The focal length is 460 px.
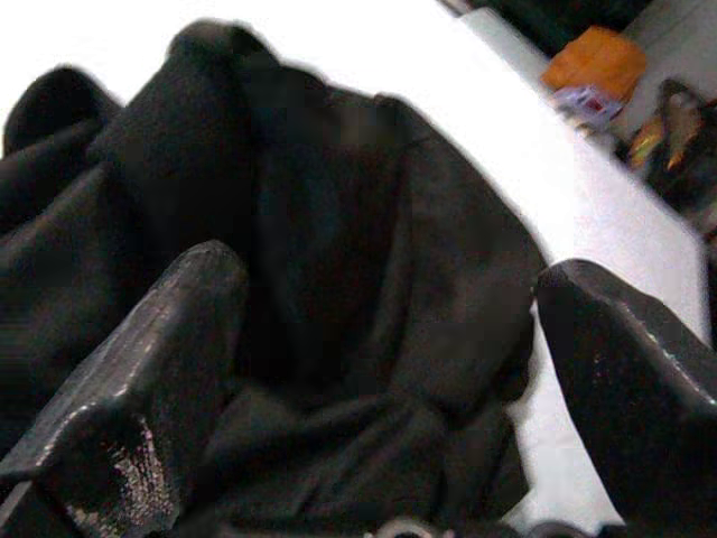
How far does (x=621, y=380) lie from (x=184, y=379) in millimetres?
68

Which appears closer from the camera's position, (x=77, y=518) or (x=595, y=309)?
(x=77, y=518)

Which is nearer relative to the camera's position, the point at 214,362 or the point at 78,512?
the point at 78,512

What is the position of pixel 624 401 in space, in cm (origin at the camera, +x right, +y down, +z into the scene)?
(4.2, 2.2, 7.2)

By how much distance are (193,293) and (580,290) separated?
0.069 m

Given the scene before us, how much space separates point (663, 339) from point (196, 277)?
7.5 cm

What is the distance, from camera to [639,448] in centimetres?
6.8

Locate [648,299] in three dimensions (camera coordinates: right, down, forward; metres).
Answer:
(0.050, 0.006, 0.079)

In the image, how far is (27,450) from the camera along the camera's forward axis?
5.4 cm

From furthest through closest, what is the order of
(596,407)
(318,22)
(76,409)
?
(318,22)
(596,407)
(76,409)

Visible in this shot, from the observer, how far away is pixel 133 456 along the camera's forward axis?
0.060 meters

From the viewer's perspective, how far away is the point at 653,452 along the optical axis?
0.215ft

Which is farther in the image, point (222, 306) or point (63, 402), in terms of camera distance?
point (222, 306)

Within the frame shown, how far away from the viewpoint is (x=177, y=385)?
67 millimetres

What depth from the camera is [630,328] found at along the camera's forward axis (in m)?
0.071

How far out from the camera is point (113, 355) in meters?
0.063

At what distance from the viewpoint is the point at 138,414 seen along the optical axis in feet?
0.191

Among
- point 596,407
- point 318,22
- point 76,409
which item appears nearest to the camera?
point 76,409

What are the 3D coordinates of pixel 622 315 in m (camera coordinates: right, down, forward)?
(0.043, 0.009, 0.074)

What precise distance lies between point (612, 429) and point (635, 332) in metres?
0.017

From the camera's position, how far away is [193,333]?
0.071 metres

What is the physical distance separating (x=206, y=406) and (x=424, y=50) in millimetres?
535
